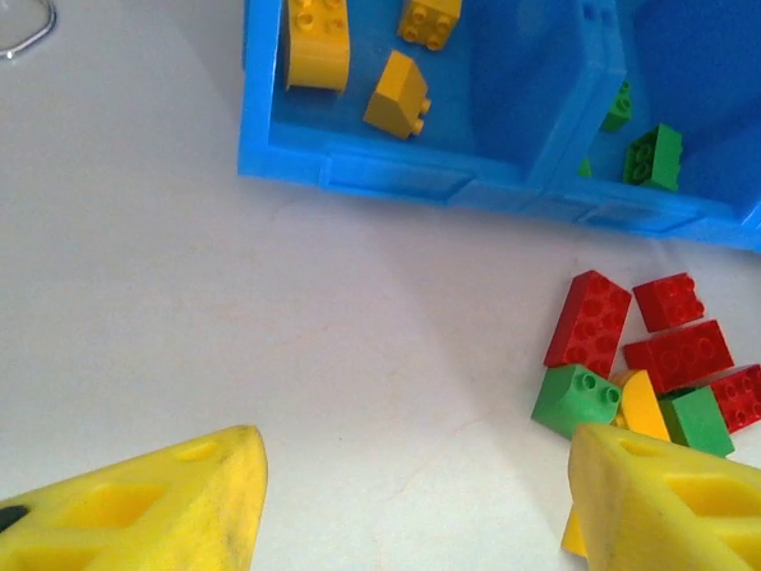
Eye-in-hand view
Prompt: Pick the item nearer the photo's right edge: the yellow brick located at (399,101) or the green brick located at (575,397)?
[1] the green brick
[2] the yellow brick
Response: 1

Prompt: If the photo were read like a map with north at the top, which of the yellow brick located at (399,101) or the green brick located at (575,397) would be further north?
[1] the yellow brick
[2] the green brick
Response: 1

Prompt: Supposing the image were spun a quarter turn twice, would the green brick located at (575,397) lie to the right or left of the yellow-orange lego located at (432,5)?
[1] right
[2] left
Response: 2

